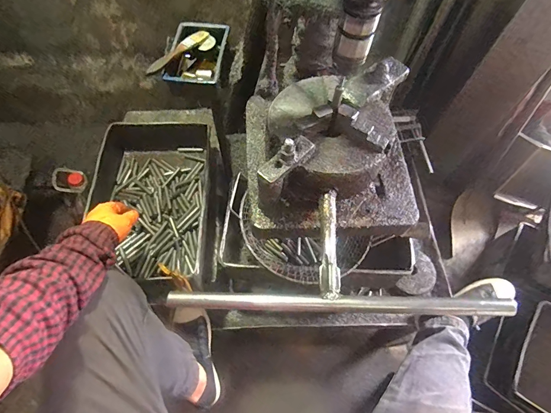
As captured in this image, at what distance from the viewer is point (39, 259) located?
48.1cm

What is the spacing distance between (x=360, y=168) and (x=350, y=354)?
1094 mm

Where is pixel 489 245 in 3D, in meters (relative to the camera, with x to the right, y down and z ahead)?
(1.026, 0.188, 1.691)

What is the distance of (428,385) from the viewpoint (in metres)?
0.676

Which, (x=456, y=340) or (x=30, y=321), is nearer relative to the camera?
(x=30, y=321)

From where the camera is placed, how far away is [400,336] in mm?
1369

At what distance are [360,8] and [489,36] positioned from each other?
980 millimetres

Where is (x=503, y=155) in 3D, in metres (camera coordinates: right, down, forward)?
(0.900, -0.201, 1.398)

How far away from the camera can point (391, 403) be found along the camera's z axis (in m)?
0.646

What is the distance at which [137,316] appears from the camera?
564 mm

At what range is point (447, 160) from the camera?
1341 millimetres

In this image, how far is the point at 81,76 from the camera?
1.645 meters

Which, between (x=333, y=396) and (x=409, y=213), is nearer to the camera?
(x=409, y=213)

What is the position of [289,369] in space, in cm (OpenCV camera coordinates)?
(5.5, 64.9, 137.4)

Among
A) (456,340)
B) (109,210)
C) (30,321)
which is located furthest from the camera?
(456,340)

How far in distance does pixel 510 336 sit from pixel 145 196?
1316mm

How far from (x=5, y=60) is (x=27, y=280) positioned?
157.1cm

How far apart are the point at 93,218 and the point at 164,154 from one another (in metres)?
0.495

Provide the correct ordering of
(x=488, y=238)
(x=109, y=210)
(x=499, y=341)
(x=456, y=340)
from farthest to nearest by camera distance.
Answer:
(x=488, y=238)
(x=499, y=341)
(x=456, y=340)
(x=109, y=210)

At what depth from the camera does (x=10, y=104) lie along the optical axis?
1655 millimetres

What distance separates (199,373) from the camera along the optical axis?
2.645ft

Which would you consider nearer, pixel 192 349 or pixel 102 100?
pixel 192 349

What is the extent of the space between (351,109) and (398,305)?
27.9 cm
